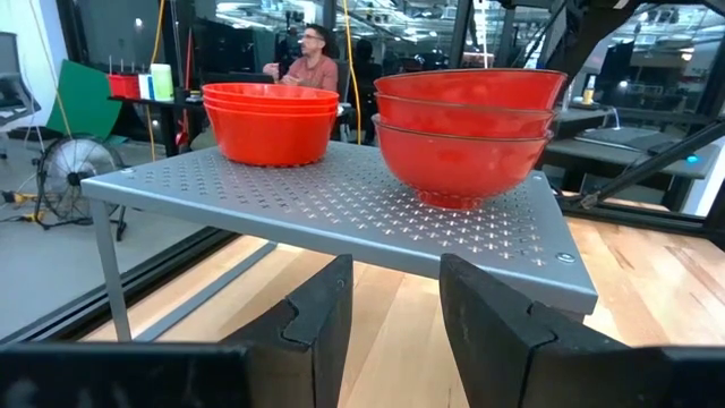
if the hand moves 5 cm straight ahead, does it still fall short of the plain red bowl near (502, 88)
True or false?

True.

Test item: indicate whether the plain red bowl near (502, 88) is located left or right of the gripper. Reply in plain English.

Hmm, right.

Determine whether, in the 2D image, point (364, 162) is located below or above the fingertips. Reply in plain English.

Point (364, 162) appears above the fingertips in the 2D image.

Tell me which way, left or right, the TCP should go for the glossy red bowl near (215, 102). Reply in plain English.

The answer is left.

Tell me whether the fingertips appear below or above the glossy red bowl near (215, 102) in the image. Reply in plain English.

In the image, the fingertips are below the glossy red bowl near (215, 102).

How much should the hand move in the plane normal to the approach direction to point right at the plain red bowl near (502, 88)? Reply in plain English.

Shift 6.3 cm right and 4.8 cm up.

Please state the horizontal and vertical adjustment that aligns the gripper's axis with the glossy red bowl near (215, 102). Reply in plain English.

Move 13.6 cm left and 3.3 cm up.

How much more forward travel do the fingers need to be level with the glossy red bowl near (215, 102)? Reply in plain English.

Roughly 21.7 cm ahead of the tips.

